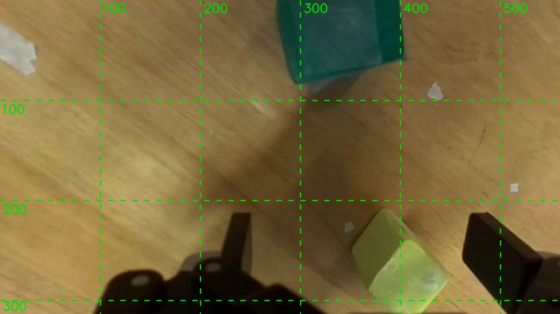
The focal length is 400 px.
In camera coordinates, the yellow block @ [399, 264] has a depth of sixteen centimetres.
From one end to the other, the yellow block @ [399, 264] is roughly four centimetres.
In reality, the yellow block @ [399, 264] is three centimetres wide.
